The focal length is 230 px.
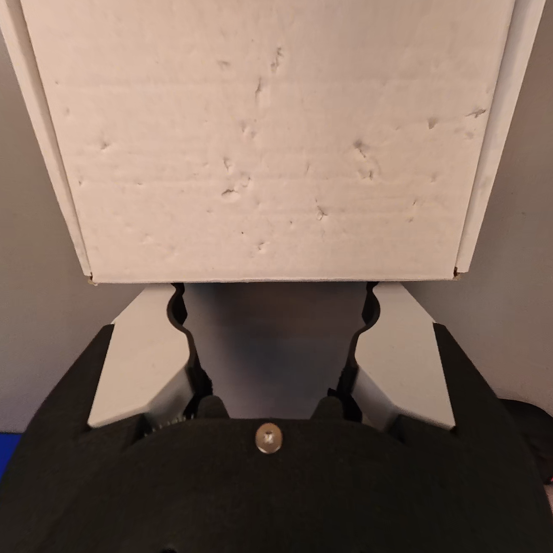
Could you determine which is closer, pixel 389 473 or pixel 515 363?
pixel 389 473

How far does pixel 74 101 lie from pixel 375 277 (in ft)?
0.398

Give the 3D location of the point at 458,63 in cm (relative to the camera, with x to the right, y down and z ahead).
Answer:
(5.5, -6.5, 7.1)

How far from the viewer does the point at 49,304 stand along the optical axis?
15.8 centimetres

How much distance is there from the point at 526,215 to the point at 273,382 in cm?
19.6

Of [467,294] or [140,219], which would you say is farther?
[467,294]

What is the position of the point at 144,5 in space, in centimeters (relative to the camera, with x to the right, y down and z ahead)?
(-3.8, -7.8, 6.7)

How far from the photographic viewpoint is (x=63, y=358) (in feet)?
0.564

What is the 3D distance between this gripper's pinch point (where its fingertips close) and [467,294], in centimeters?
13.0

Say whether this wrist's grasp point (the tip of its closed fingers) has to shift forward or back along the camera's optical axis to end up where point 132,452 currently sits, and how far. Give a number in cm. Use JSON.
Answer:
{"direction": "back", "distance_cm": 10.5}

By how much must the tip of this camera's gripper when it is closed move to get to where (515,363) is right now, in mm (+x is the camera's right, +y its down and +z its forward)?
(178, 79, 19)

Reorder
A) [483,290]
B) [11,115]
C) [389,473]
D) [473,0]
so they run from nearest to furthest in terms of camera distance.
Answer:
[389,473], [473,0], [11,115], [483,290]

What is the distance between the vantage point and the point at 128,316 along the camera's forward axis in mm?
88

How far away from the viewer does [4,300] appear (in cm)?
15.7

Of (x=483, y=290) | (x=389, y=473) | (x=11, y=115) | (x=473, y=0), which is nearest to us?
(x=389, y=473)

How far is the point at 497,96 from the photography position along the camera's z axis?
7.4 centimetres

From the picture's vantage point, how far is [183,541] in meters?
0.038

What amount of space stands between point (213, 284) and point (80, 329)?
0.103 metres

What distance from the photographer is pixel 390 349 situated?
7.4cm

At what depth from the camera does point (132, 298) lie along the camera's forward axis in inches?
6.16

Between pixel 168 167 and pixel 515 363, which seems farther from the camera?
pixel 515 363

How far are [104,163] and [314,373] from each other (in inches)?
6.80

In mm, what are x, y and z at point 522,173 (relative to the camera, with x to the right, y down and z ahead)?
(138, -58, 130)

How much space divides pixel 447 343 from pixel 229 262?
0.267 ft

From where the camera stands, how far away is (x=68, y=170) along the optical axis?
0.268 ft

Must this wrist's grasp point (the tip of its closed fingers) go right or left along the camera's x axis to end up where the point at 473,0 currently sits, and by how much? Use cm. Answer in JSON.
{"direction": "right", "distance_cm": 5.6}

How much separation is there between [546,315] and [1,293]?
14.54 inches
